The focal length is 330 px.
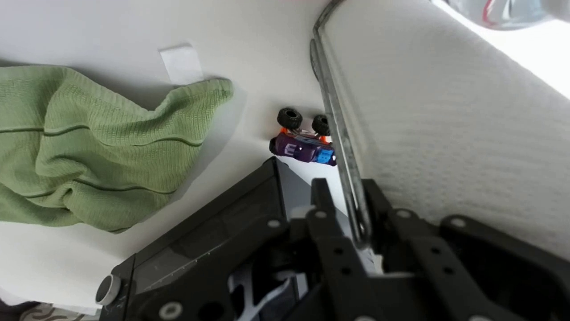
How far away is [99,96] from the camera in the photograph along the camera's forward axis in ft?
1.038

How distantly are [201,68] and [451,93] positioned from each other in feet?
0.826

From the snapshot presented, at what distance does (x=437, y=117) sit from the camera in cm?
15.9

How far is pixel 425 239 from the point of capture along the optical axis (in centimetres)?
10.2

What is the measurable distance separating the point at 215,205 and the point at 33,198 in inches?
8.53

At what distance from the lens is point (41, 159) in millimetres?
357

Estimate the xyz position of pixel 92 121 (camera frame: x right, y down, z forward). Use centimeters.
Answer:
(-19.5, -4.2, 32.9)

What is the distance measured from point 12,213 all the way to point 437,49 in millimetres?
501

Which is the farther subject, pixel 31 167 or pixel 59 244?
pixel 59 244

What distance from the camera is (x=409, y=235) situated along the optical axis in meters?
0.109

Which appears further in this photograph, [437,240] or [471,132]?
[471,132]

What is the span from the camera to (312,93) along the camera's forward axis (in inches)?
14.38

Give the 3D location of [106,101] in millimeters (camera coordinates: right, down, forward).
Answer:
(-177, -59, 319)

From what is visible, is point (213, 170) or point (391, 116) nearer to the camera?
point (391, 116)

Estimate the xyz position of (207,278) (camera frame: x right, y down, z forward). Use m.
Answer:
(-0.022, 0.033, 0.091)

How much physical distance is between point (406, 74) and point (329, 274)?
13.9 centimetres

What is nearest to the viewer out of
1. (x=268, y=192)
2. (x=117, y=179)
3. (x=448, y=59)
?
(x=448, y=59)

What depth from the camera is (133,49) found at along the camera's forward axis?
1.048 ft

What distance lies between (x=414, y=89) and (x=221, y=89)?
219mm

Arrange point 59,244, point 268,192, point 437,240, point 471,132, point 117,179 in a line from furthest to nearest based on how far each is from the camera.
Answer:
1. point 59,244
2. point 117,179
3. point 268,192
4. point 471,132
5. point 437,240

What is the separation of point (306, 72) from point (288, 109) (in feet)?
0.148

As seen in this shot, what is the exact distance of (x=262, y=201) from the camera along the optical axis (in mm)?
365

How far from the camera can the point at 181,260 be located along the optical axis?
42.4 centimetres
